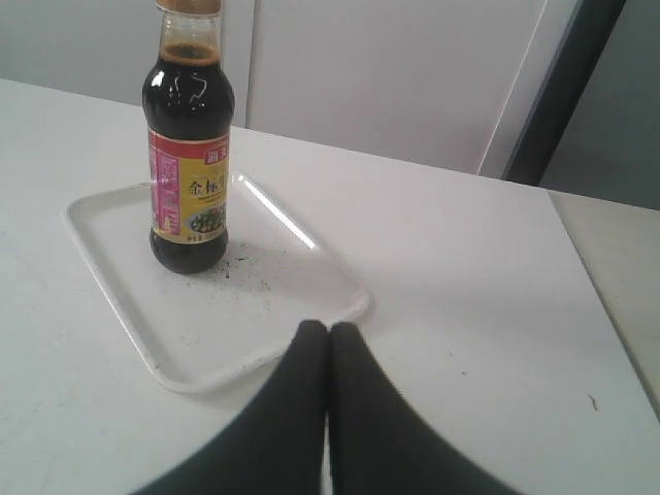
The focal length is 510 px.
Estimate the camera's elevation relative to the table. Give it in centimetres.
roughly 31.1 centimetres
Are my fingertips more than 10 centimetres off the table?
yes
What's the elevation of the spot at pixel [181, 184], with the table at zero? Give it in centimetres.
roughly 9.7 centimetres
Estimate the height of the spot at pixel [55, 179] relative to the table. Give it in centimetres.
roughly 0.0 centimetres
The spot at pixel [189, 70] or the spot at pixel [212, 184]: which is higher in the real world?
the spot at pixel [189, 70]
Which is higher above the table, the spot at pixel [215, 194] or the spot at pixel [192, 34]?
the spot at pixel [192, 34]
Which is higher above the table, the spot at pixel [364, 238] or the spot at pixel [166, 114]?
the spot at pixel [166, 114]
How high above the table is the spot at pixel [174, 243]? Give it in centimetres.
roughly 3.8 centimetres
